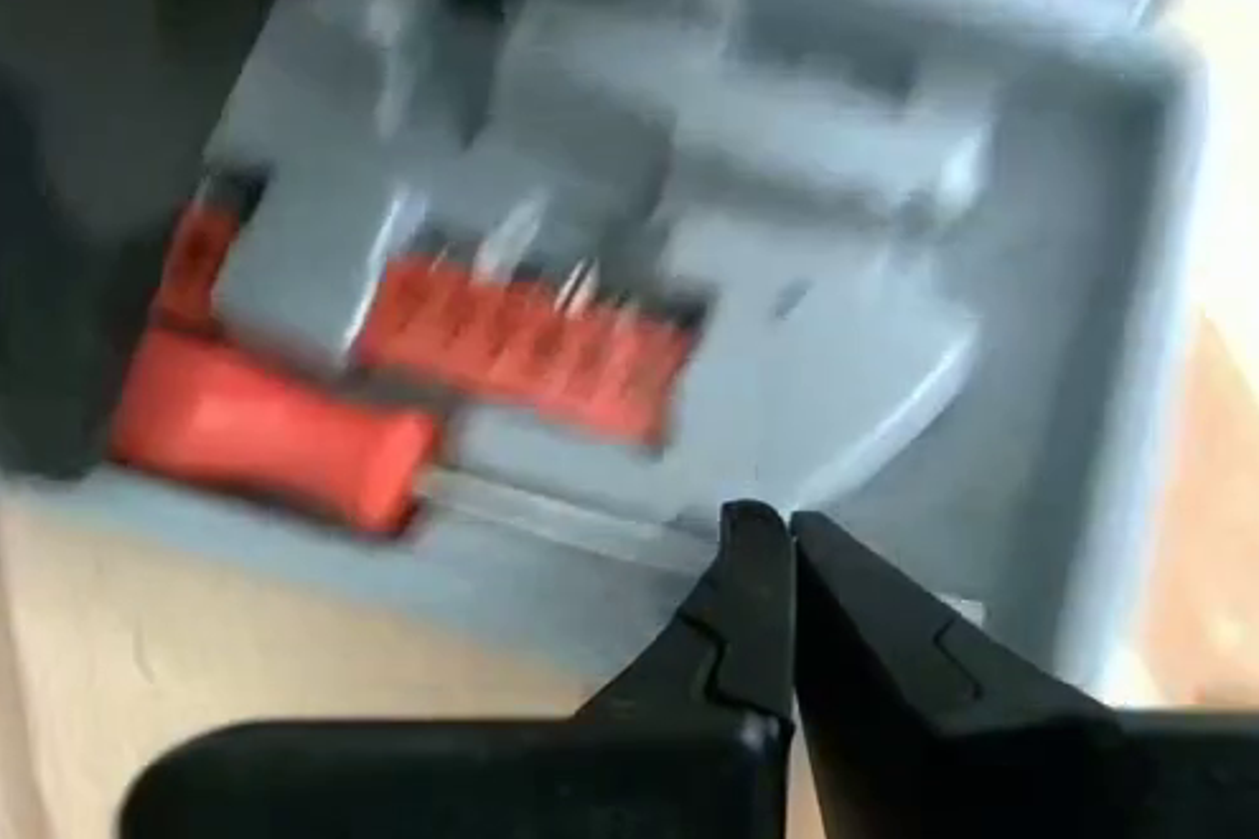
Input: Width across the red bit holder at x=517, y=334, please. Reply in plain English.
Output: The true width of the red bit holder at x=517, y=334 is 0.021 m.
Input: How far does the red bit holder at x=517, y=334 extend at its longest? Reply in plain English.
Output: At its longest, the red bit holder at x=517, y=334 measures roughly 0.049 m.
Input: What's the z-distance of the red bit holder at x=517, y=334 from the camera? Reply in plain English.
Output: The red bit holder at x=517, y=334 is at a depth of 0.129 m.
